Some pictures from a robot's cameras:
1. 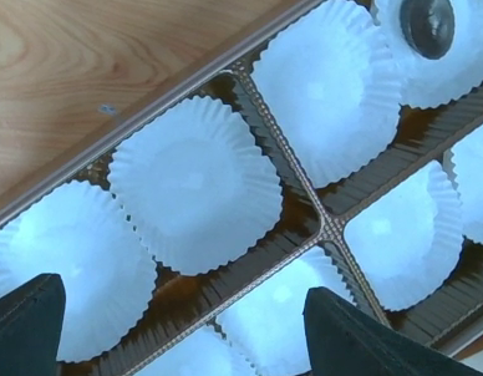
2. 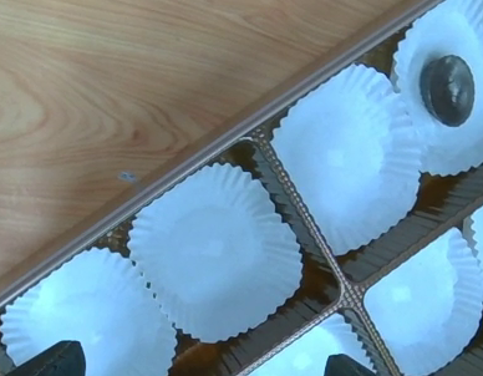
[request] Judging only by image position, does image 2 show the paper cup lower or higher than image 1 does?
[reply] lower
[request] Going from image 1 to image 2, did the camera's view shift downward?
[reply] no
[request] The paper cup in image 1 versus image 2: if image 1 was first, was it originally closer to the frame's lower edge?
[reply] no
